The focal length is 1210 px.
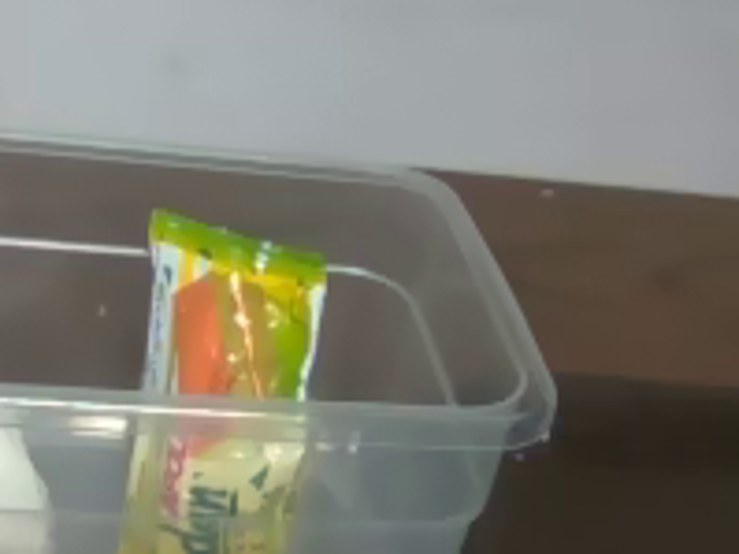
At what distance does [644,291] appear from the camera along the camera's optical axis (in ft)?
1.784

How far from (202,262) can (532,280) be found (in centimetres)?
23.2

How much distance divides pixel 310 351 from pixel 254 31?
280 mm

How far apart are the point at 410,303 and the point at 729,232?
321 millimetres

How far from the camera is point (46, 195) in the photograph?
13.50 inches

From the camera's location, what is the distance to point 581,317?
1.684 ft

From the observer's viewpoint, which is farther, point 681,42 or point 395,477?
point 681,42

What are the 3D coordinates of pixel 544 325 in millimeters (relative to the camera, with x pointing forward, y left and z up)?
(504, -71, -21)

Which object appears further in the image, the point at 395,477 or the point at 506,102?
the point at 506,102

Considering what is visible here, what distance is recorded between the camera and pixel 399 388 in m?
0.342

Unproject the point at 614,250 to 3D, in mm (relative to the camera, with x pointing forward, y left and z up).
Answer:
(577, -113, 11)

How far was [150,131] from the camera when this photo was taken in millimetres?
594

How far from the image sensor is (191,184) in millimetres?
348

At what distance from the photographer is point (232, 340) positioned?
13.09 inches

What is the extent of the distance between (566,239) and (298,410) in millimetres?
353

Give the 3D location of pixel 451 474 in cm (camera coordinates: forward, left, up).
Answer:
(26.2, -1.7, -4.3)

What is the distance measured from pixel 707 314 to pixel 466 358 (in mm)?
265

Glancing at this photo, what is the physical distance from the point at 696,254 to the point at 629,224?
36 millimetres

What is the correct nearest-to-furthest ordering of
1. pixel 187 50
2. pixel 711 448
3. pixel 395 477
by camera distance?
pixel 395 477 < pixel 711 448 < pixel 187 50

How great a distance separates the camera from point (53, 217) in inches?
13.64

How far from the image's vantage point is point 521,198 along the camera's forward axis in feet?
2.005

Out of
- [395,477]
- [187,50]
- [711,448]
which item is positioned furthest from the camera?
[187,50]
